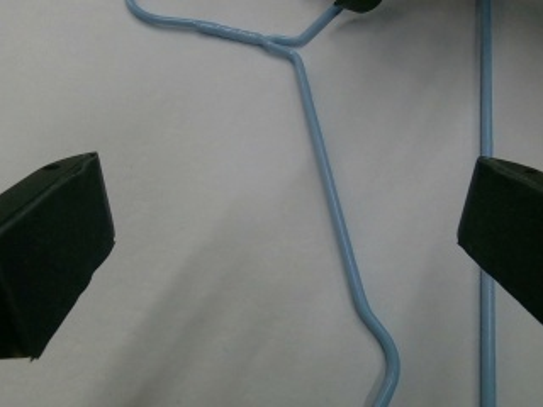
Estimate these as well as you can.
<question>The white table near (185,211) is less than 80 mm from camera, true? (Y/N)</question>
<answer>N</answer>
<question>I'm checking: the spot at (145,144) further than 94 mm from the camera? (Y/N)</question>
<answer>Y</answer>
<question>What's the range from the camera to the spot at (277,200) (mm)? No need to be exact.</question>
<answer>157 mm</answer>
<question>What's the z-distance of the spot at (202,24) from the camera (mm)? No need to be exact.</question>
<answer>192 mm</answer>
